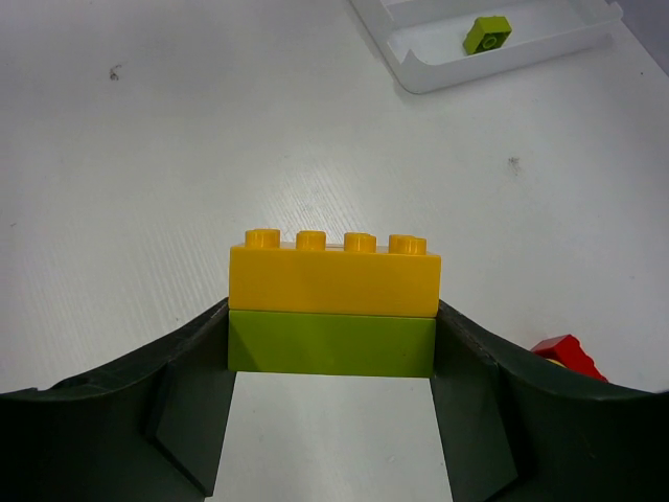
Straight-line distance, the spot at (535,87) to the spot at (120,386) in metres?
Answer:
Around 0.464 m
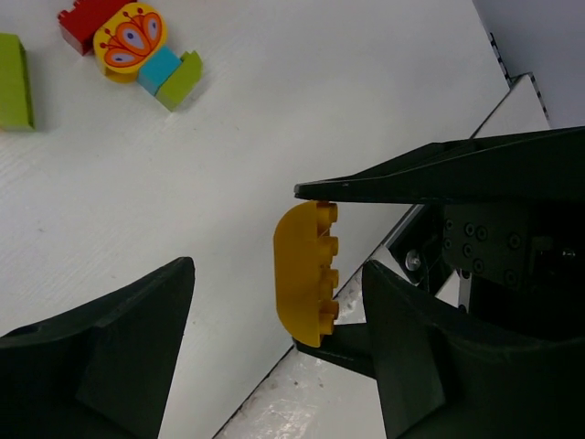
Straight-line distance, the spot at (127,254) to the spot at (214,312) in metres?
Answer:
Around 0.102 m
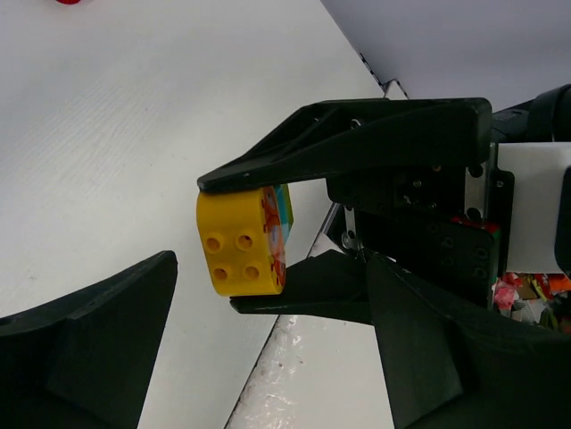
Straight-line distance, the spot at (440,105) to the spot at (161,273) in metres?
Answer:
Around 0.119 m
